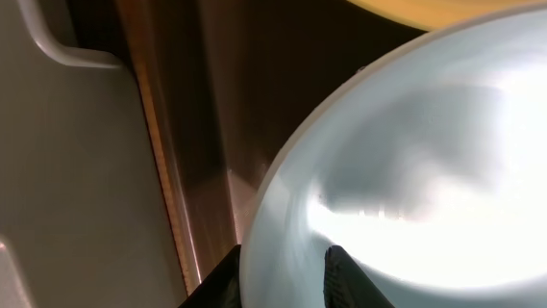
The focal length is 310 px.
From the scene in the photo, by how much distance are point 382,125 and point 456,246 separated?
5.3 cm

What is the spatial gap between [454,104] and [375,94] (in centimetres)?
2.4

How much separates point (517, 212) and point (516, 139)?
0.026 m

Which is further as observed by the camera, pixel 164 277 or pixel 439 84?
pixel 164 277

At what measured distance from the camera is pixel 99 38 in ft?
0.350

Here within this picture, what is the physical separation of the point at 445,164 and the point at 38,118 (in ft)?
0.389

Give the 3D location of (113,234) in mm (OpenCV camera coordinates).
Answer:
(-53, 27, 106)

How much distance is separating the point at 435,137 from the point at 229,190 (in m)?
0.072

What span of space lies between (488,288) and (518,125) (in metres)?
0.060

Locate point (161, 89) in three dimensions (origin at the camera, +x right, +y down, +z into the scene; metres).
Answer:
(-0.039, -0.022, 0.108)

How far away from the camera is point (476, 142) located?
92mm

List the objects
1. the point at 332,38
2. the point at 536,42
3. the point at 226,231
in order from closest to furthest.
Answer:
the point at 536,42, the point at 332,38, the point at 226,231

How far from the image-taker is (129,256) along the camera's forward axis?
0.111 metres

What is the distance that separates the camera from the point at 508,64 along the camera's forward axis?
8.0 cm

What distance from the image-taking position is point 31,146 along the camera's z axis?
82 mm

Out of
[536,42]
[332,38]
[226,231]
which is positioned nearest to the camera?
[536,42]

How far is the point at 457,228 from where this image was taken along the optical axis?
0.104m

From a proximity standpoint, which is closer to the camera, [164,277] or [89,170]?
[89,170]

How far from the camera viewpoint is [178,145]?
4.46 inches

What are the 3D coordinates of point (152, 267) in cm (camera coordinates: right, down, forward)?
(-4.6, 4.3, 12.1)

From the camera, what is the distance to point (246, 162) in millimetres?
112

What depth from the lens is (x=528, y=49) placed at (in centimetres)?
7.6
